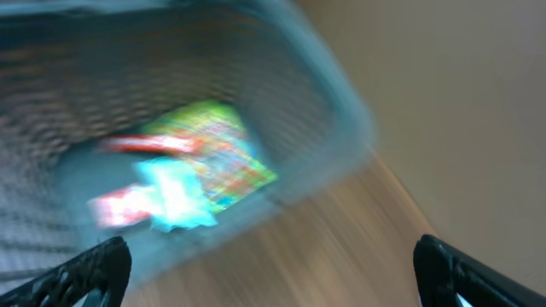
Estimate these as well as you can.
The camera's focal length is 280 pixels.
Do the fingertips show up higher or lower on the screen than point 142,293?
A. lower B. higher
B
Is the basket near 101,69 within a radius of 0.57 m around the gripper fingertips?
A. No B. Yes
B
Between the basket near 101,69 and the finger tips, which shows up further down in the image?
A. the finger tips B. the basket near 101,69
A
